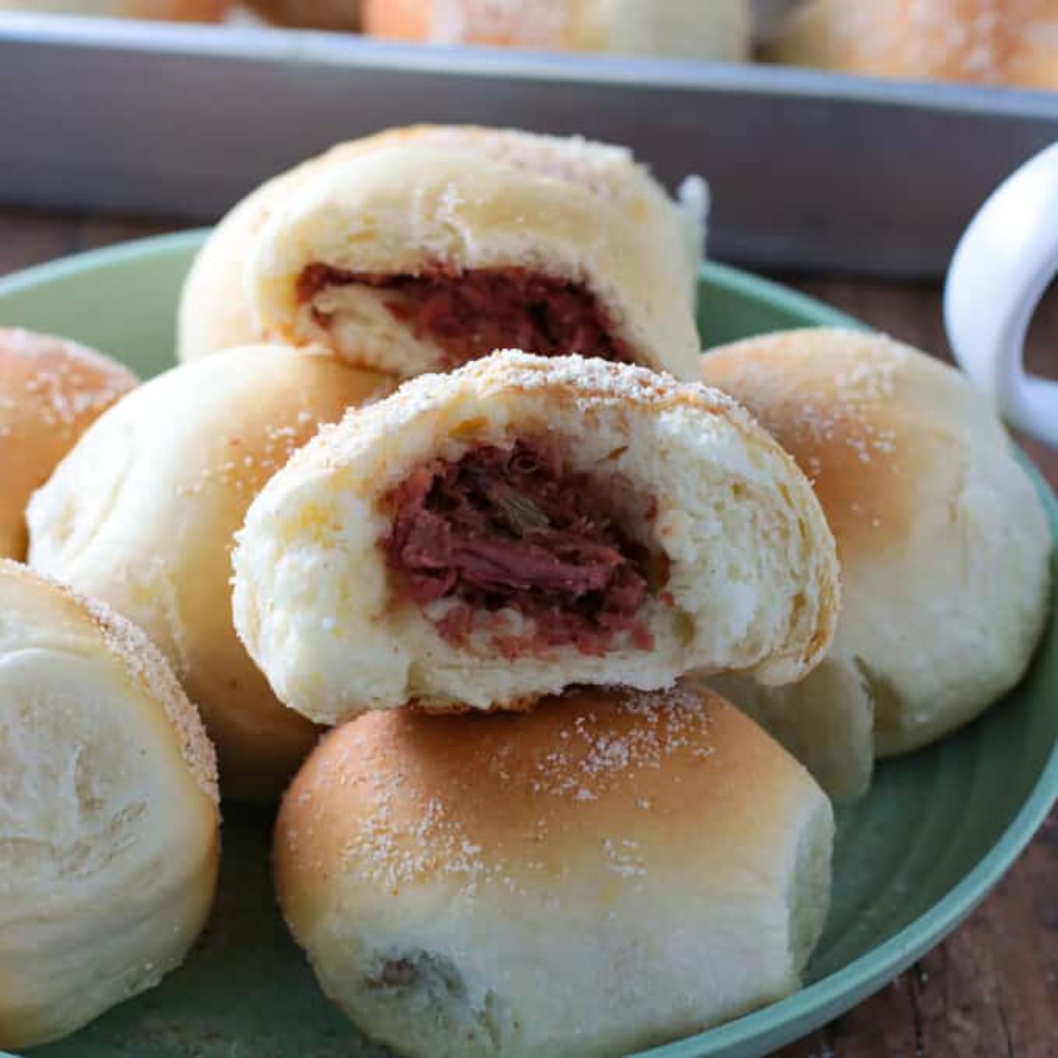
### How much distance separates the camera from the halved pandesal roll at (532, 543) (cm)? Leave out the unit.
28.5

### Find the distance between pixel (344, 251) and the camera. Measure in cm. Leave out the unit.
31.8

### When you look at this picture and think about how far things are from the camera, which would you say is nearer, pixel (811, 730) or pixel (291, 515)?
pixel (291, 515)

